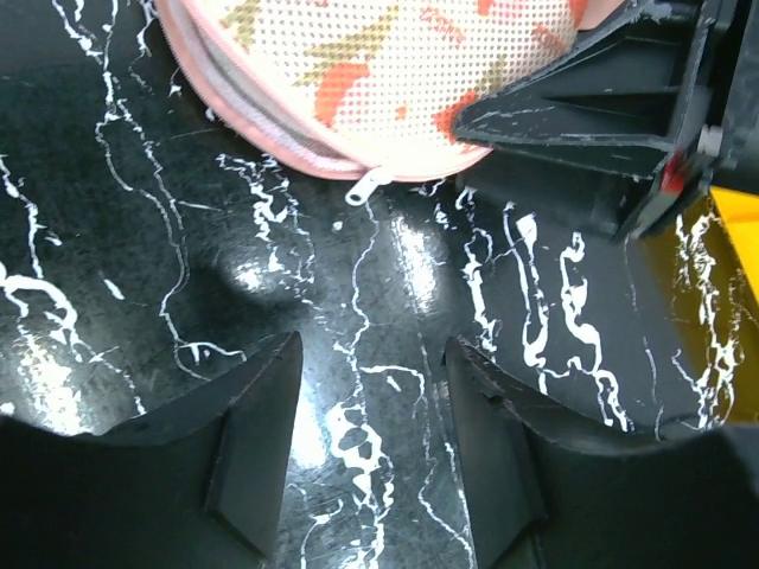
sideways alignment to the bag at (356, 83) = 0.8 cm left.
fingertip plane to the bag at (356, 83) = 8.7 cm.
